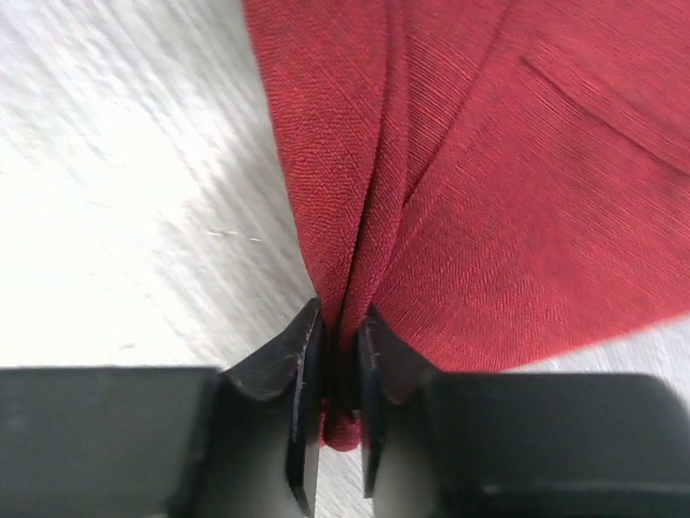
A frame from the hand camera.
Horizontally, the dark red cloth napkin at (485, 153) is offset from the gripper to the right.
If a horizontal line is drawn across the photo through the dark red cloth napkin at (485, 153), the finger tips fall below it.
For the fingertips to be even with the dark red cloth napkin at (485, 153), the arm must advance 0.03 meters.
